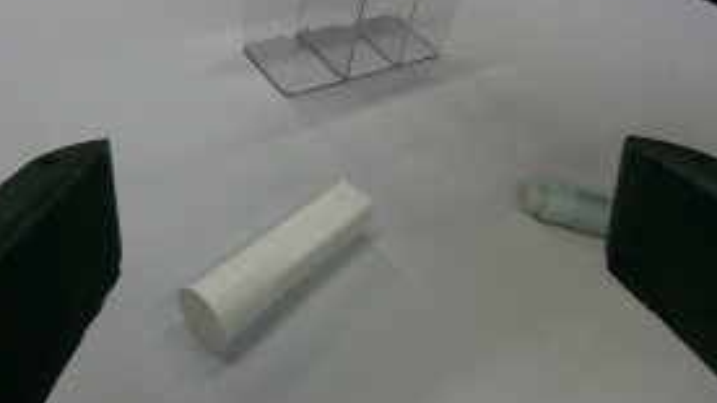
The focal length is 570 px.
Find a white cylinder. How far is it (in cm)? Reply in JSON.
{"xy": [281, 261], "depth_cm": 21.6}
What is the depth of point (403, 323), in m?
0.226
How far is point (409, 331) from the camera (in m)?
0.224
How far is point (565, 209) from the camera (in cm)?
27.4
